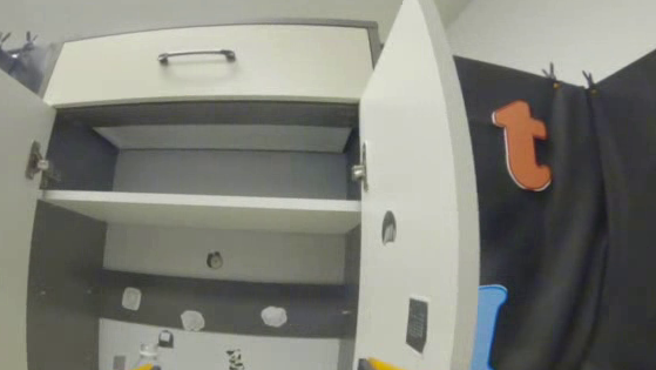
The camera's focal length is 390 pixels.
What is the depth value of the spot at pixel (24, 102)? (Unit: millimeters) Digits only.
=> 372
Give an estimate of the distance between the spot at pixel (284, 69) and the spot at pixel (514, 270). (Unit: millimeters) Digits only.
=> 748
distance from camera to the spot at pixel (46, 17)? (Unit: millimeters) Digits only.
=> 1670
